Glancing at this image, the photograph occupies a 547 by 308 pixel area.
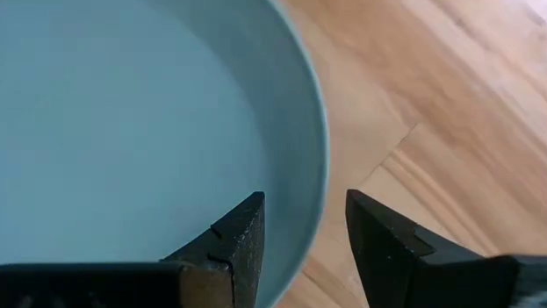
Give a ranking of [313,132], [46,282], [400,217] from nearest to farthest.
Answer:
[46,282]
[400,217]
[313,132]

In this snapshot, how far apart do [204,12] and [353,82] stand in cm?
7.3

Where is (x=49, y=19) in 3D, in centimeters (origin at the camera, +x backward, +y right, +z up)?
(-12.7, -10.0, 6.0)

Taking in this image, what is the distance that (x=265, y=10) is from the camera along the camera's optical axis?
121mm

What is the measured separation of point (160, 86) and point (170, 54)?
15mm

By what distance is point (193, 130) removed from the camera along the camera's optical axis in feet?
0.42

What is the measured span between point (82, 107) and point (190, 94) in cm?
4.9

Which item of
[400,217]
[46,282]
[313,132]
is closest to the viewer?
[46,282]

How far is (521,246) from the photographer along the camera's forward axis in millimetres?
130

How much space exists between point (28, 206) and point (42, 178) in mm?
15

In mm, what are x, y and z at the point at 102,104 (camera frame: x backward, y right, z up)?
(-129, -77, 22)

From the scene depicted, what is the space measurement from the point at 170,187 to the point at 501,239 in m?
0.16

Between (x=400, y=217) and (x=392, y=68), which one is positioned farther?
(x=392, y=68)

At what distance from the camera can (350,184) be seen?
0.428ft

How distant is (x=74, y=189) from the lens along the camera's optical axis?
0.13m

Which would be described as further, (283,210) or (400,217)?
(283,210)

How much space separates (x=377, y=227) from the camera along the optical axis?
0.08 meters

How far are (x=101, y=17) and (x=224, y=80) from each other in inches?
2.43

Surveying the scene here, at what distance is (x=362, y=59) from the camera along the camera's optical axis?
5.10 inches

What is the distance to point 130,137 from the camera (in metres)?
0.13

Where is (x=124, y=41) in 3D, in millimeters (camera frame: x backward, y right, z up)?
(-128, -67, 50)

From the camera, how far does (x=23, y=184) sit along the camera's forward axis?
0.13 m

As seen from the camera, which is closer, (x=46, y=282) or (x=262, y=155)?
(x=46, y=282)
